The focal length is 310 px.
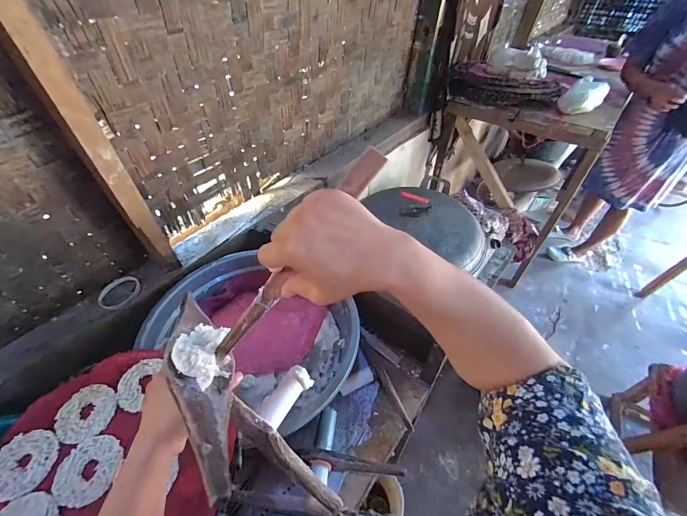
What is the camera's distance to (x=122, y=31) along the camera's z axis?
573mm

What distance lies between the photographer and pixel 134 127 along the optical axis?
66.7 cm

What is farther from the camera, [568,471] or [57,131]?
[57,131]

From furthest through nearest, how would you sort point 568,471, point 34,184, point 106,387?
point 34,184 → point 106,387 → point 568,471

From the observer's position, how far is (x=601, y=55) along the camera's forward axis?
1941 millimetres

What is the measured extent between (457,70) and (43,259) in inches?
61.91

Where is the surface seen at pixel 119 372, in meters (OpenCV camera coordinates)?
(-0.380, 0.194, 0.521)

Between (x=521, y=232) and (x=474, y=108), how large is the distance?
0.662 meters

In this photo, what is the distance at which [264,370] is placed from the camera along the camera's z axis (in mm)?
625

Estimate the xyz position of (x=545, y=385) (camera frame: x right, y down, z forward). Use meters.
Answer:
(0.159, 0.100, 0.242)

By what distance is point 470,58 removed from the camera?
5.042 ft

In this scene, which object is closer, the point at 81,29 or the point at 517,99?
the point at 81,29

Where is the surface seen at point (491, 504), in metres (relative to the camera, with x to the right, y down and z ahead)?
(0.112, 0.187, 0.234)

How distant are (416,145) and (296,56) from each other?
0.765 metres

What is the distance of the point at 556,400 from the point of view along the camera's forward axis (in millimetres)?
231

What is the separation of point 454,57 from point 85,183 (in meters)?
1.501

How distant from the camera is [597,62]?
70.90 inches

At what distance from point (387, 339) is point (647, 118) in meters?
1.627

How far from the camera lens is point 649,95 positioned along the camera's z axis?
4.460 feet

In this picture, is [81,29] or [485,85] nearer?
[81,29]

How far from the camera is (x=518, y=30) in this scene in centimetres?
215.7

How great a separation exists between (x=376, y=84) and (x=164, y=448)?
1351 millimetres

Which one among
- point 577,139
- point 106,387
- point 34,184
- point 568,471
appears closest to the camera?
point 568,471
